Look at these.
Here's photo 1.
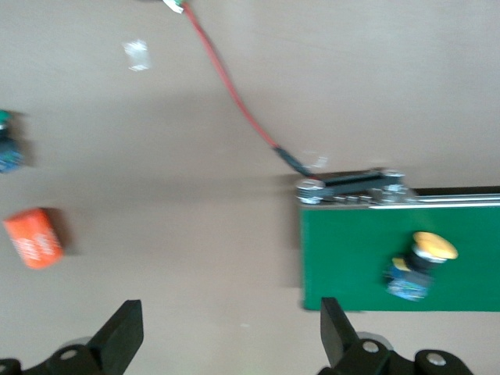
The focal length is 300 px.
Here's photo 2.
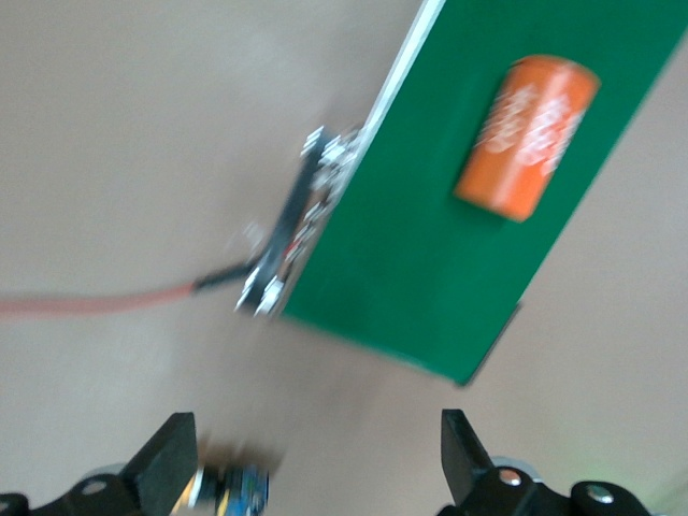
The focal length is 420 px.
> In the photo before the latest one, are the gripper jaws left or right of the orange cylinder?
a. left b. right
b.
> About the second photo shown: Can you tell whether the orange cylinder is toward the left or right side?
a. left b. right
b.
